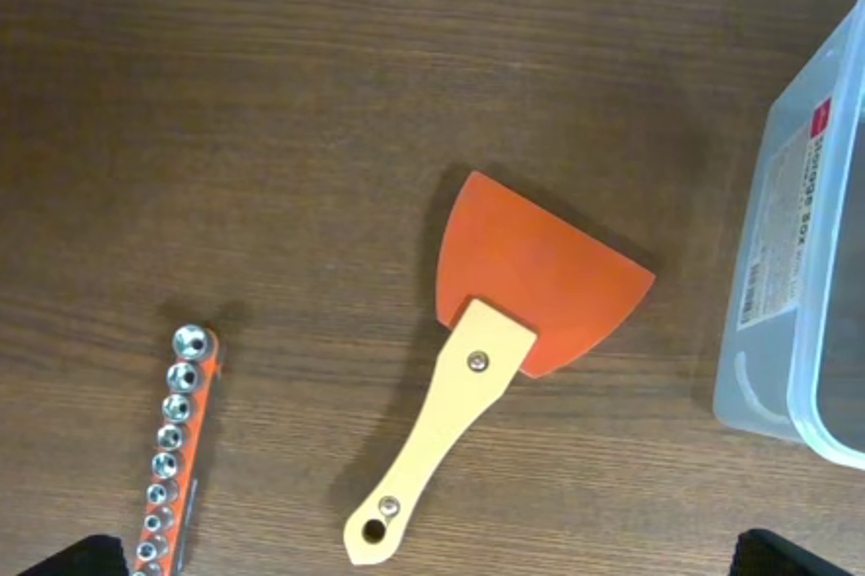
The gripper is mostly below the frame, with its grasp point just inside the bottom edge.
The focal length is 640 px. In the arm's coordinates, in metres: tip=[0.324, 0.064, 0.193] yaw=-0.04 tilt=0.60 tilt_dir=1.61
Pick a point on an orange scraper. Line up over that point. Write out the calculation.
Orange scraper: pixel (494, 352)
Going straight down, the gripper lands at: (451, 478)
Offset right in the image ≈ 0.020 m
Offset up in the image ≈ 0.057 m
Image right, in the arm's axes = (cos(yaw), sin(yaw)) = (cos(-0.04), sin(-0.04)) = (0.999, -0.040)
Image up, in the arm's axes = (-sin(yaw), cos(yaw)) = (0.040, 0.999)
Move = offset right × image right + offset up × image up = 0.020 × (0.999, -0.040) + 0.057 × (0.040, 0.999) = (0.022, 0.056) m
Target = tip + move = (0.324, 0.064) + (0.022, 0.056) = (0.346, 0.120) m
Distance to move = √(0.022² + 0.056²) = 0.060 m
Lined up before the move (within 0.02 m)? 0.060 ≥ 0.02, so no
